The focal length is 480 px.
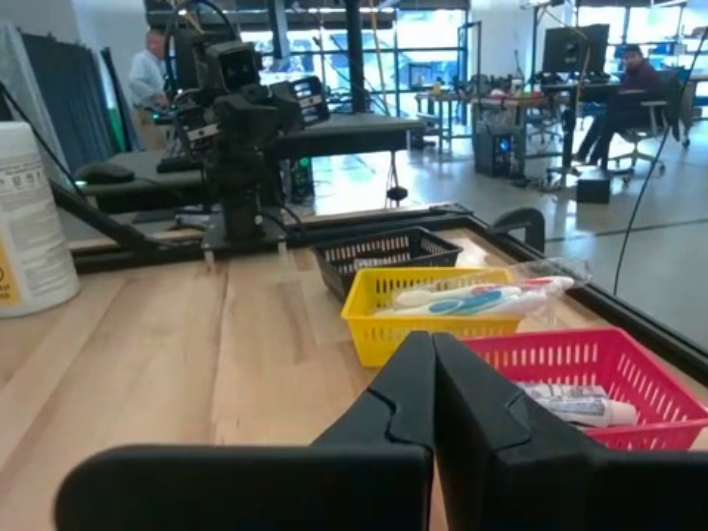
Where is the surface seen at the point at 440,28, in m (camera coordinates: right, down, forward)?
(0.846, -2.304, 4.604)

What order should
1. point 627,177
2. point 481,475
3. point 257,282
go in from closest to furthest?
point 481,475
point 257,282
point 627,177

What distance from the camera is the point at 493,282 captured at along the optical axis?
0.457 meters

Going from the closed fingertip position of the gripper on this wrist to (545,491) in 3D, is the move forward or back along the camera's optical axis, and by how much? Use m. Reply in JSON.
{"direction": "back", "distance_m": 0.063}

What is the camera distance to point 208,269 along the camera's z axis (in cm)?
69.6

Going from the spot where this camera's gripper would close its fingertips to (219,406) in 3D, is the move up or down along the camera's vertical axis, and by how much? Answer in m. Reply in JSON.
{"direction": "down", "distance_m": 0.094}

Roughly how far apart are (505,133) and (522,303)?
178.96 inches

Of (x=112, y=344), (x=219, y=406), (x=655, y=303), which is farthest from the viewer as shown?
(x=655, y=303)

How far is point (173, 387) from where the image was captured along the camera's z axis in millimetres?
425

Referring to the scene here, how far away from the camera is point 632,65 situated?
11.811 feet

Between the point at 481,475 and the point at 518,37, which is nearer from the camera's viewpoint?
the point at 481,475

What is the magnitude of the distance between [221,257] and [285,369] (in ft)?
1.096

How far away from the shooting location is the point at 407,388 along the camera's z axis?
0.244 ft

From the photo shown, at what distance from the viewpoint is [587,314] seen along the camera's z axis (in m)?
0.490

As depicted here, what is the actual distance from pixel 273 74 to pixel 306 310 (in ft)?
0.966

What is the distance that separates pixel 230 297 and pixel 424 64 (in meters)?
4.668

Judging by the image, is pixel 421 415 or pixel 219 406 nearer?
pixel 421 415

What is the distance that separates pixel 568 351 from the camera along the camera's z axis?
35.2 centimetres

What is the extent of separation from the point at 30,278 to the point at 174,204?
1.601 ft

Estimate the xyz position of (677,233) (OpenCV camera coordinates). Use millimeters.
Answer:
(2229, -219, 3110)

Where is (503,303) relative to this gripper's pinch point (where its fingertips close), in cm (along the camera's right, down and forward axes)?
(10.1, 1.1, 26.7)

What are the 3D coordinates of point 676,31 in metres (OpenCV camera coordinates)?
(3.180, -2.310, 4.460)

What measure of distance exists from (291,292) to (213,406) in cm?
22.1

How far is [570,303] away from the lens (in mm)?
518

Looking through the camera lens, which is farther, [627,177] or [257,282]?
[627,177]

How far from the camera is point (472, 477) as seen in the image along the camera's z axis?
68 millimetres

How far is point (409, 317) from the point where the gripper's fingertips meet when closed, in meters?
0.285
